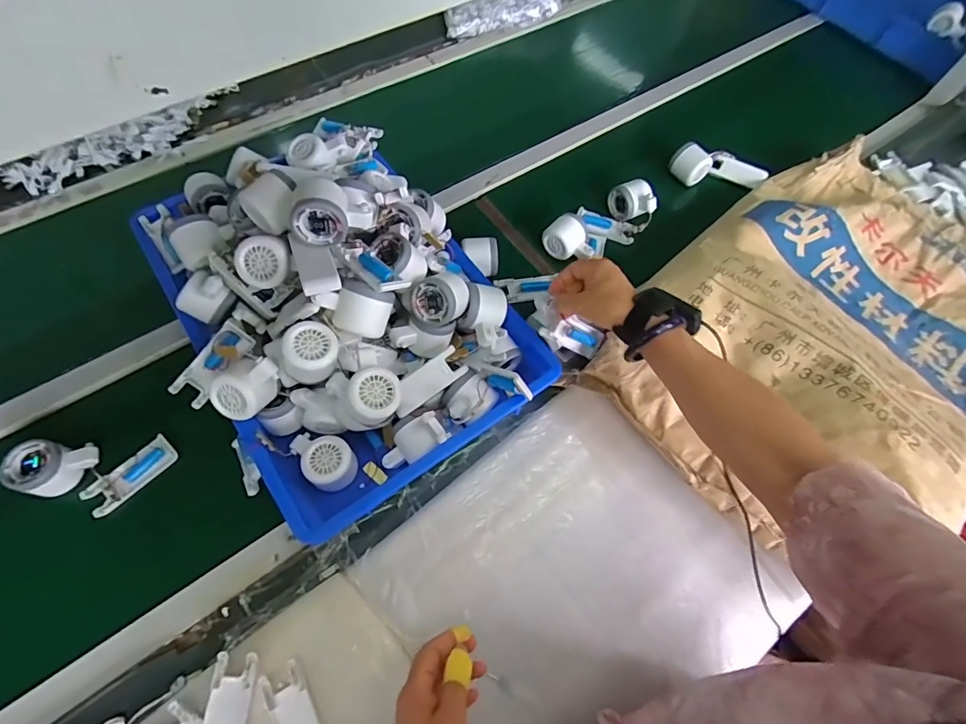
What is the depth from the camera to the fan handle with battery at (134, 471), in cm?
56.4
